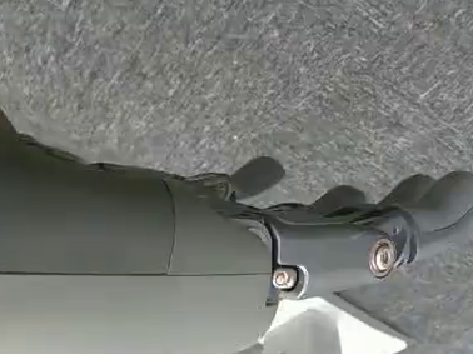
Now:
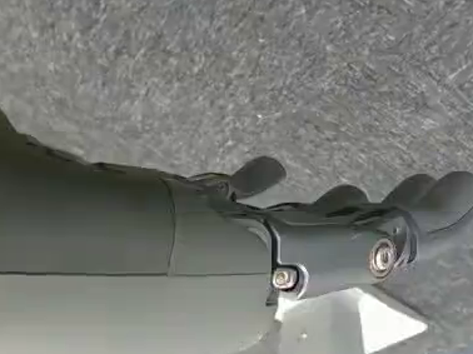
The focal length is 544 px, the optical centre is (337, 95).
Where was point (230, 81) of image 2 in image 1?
[206, 104]
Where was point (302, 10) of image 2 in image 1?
[275, 33]
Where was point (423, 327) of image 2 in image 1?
[403, 345]
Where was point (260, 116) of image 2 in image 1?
[236, 138]
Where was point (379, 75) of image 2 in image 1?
[352, 96]
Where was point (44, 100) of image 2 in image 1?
[18, 124]
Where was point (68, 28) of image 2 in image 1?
[42, 52]
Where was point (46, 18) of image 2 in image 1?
[21, 42]
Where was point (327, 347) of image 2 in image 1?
out of view
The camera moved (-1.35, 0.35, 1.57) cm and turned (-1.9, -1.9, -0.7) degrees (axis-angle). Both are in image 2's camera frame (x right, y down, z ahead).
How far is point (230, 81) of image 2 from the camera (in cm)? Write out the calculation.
Match in image 1: (206, 104)
Lens distortion: small
Corrected for the turn = (206, 104) rotated by (1.9, 1.9, 0.7) degrees = (225, 84)
Disparity in x = 225 − 230 = -5 px, too small to triangulate
Estimated depth ≈ 89.6 cm
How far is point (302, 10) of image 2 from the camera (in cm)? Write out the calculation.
Match in image 1: (275, 33)
Lens distortion: small
Corrected for the turn = (275, 33) rotated by (1.9, 1.9, 0.7) degrees = (294, 14)
Disparity in x = 294 − 302 = -8 px, too small to triangulate
Estimated depth ≈ 79.2 cm
